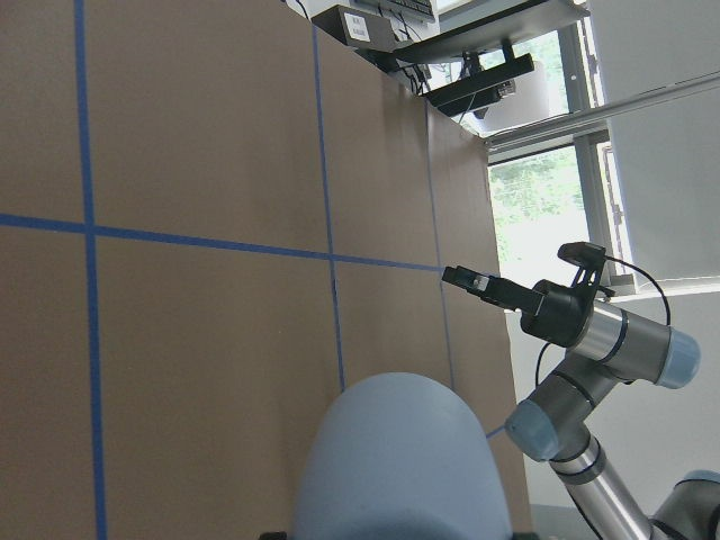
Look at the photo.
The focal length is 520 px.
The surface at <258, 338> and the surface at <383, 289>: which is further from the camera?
The surface at <383, 289>
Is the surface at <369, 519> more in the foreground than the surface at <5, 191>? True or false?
True
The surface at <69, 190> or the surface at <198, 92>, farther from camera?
The surface at <198, 92>
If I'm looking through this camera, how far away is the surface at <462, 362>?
47.9 in
